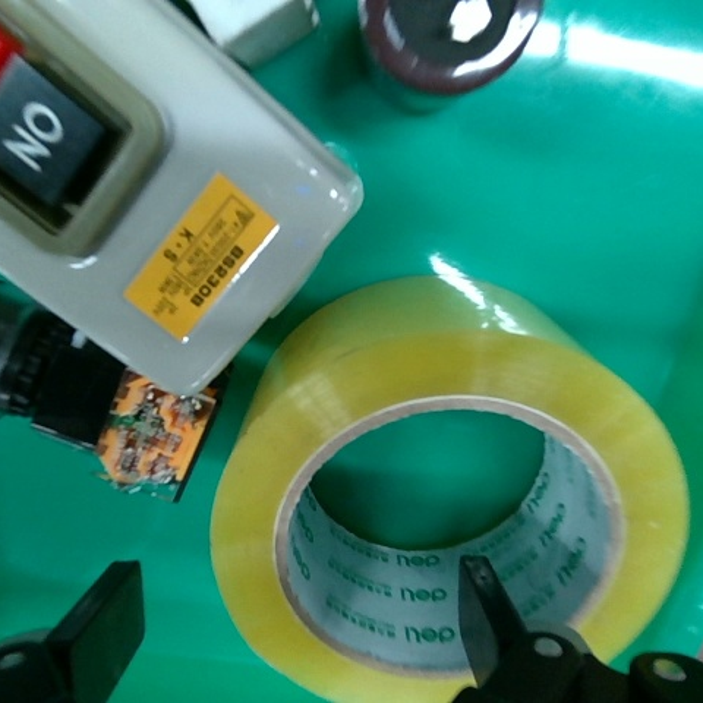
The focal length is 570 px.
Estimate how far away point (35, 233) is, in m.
0.100
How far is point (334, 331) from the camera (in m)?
0.130
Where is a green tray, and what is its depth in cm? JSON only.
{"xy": [615, 183], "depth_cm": 14.7}
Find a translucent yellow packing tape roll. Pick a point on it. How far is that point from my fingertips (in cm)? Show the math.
Where the fingertips would meet: pixel (302, 572), depth ≈ 16.4 cm
Translucent yellow packing tape roll: pixel (352, 615), depth ≈ 15.8 cm
Ahead = object depth − fingertip depth = 15.8 − 16.4 = -0.6 cm
Right of the fingertips ≈ 1.4 cm
Down from the fingertips ≈ 1.0 cm
Distance = √(ahead² + right² + down²) = √((-0.6)² + 1.4² + 1.0²) = 1.8 cm
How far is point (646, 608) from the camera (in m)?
0.140
